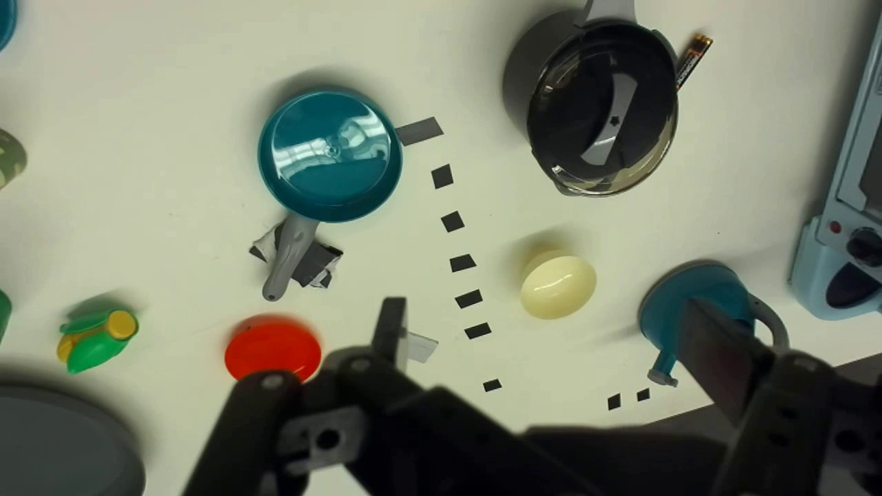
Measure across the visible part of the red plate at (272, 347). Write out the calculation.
Actual size ~ 9.3 cm
Edges: (226, 346), (320, 347)
Size in pixels = sqrt((320 - 226)**2 + (347 - 346)**2) = 94 px
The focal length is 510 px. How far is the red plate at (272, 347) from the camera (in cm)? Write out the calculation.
Distance from the camera = focal length * actual size / size in pixels = 510 * 9.3 / 94 = 50.5 cm
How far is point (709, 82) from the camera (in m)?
0.454
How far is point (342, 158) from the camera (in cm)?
42.8
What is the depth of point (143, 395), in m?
0.539
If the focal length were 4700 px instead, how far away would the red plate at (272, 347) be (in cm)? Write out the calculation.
Distance from the camera = focal length * actual size / size in pixels = 4700 * 9.3 / 94 = 465.0 cm
